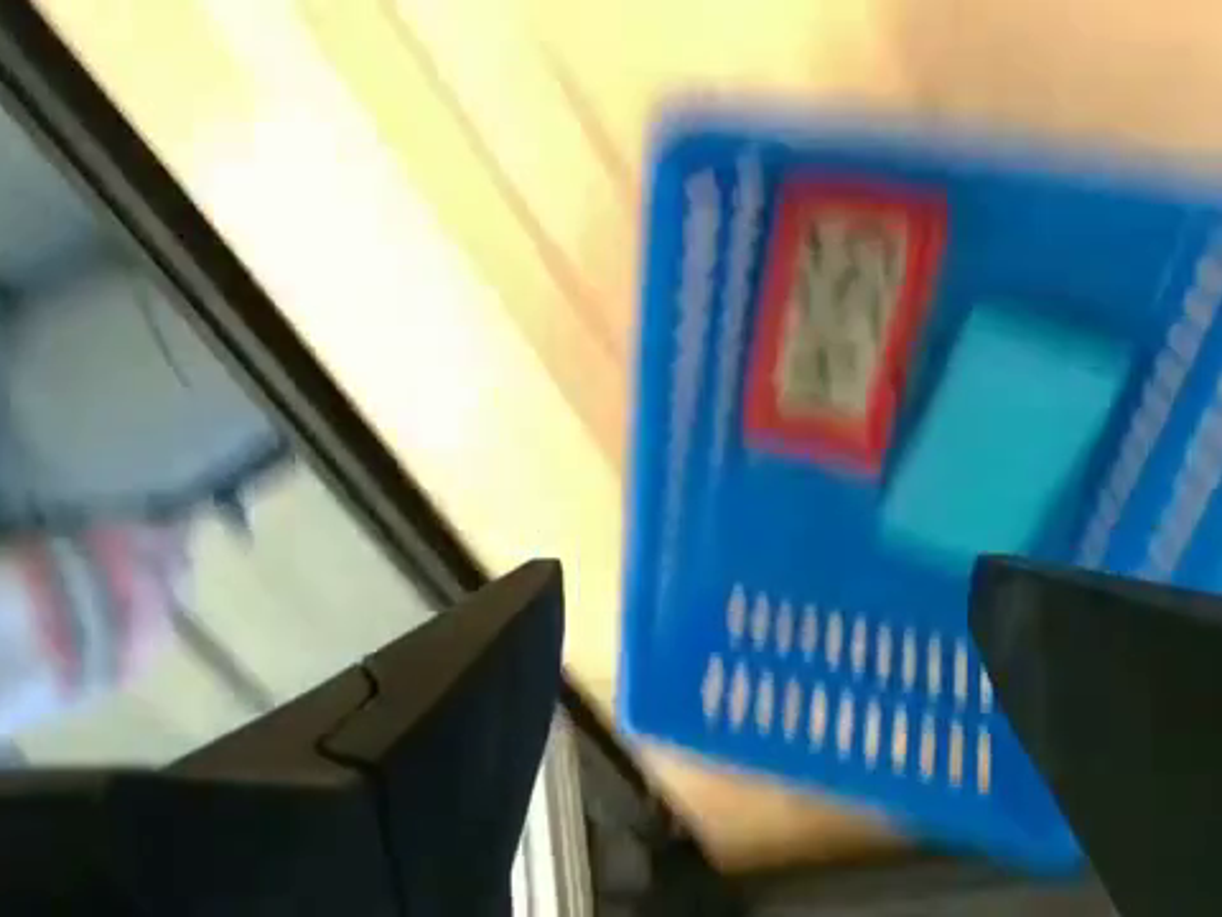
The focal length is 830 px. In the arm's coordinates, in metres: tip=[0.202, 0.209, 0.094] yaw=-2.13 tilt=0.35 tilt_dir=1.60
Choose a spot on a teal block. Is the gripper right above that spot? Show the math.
Teal block: at (1034, 378)
Going straight down, the gripper lands at: (871, 319)
Offset right in the picture ≈ 0.036 m
Offset up in the picture ≈ -0.005 m
Picture right, in the arm's axes = (cos(yaw), sin(yaw)) = (cos(-2.13), sin(-2.13)) = (-0.531, -0.848)
Picture up, in the arm's axes = (-sin(yaw), cos(yaw)) = (0.848, -0.531)
Move = offset right × picture right + offset up × picture up = 0.036 × (-0.531, -0.848) + (-0.005) × (0.848, -0.531) = (-0.023, -0.028) m
Goal = tip + move = (0.202, 0.209) + (-0.023, -0.028) = (0.179, 0.181) m
Distance to move = √((-0.023)² + (-0.028)²) = 0.036 m
Lined up (within 0.02 m)? 0.036 ≥ 0.02, so no
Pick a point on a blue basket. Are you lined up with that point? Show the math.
Blue basket: at (800, 661)
Going straight down, the gripper lands at: (871, 319)
Offset right in the picture ≈ -0.007 m
Offset up in the picture ≈ -0.093 m
Picture right, in the arm's axes = (cos(yaw), sin(yaw)) = (cos(-2.13), sin(-2.13)) = (-0.531, -0.848)
Picture up, in the arm's axes = (-sin(yaw), cos(yaw)) = (0.848, -0.531)
Move = offset right × picture right + offset up × picture up = -0.007 × (-0.531, -0.848) + (-0.093) × (0.848, -0.531) = (-0.075, 0.055) m
Goal = tip + move = (0.202, 0.209) + (-0.075, 0.055) = (0.127, 0.264) m
Distance to move = √((-0.075)² + 0.055²) = 0.093 m
Lined up (within 0.02 m)? 0.093 ≥ 0.02, so no
